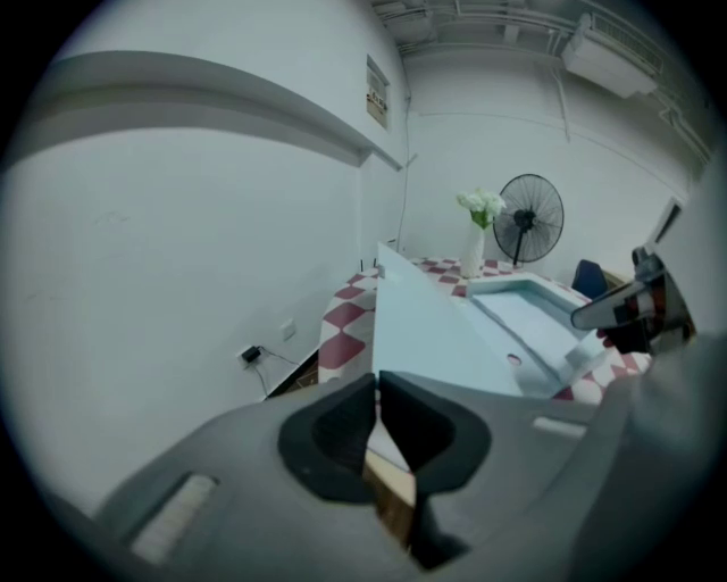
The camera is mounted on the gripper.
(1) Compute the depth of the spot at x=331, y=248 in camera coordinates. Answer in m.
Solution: About 1.064 m
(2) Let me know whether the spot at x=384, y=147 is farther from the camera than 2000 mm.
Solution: No
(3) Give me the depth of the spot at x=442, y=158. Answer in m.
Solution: About 1.389 m
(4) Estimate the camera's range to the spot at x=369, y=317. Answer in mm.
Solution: About 354 mm
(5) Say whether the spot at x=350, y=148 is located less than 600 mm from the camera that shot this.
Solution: No
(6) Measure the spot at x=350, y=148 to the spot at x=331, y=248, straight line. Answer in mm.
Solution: About 729 mm
